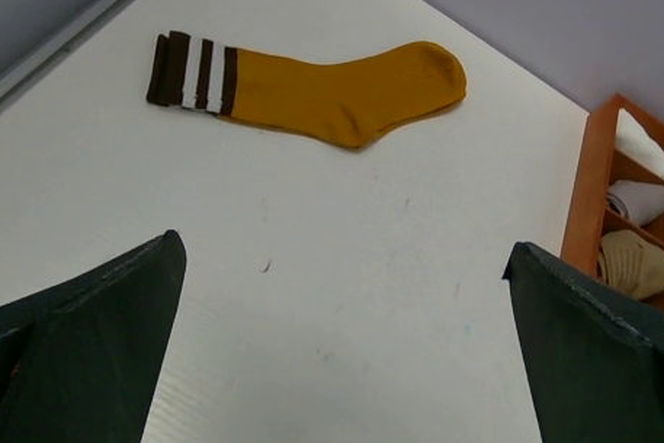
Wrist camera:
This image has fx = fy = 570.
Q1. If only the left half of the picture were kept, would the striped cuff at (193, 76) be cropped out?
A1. No

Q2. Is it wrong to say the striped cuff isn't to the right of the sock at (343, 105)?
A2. No

